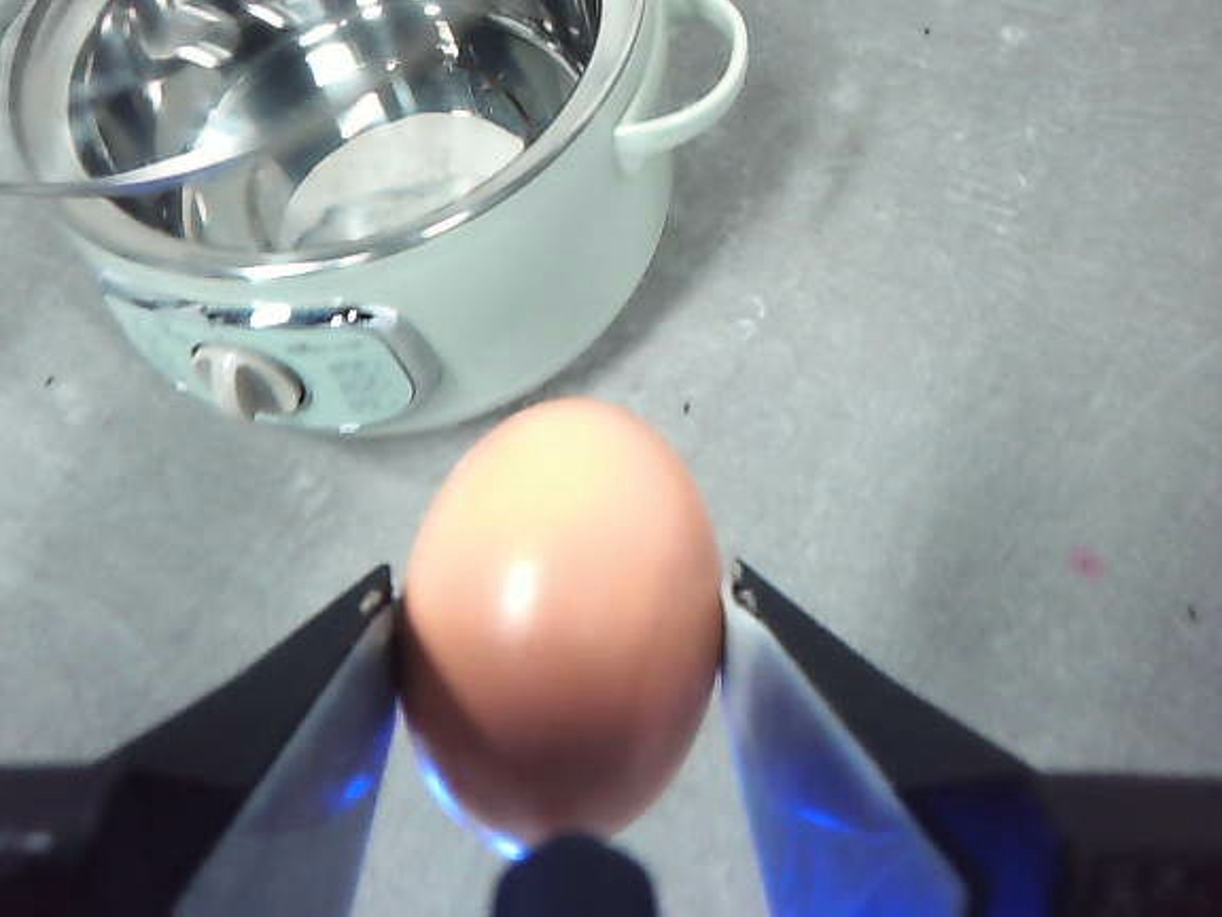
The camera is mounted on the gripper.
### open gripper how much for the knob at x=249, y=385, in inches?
About 1.5 in

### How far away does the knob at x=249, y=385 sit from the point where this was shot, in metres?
About 0.338 m

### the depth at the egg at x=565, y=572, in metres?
About 0.108 m

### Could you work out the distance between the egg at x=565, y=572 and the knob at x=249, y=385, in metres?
About 0.256 m

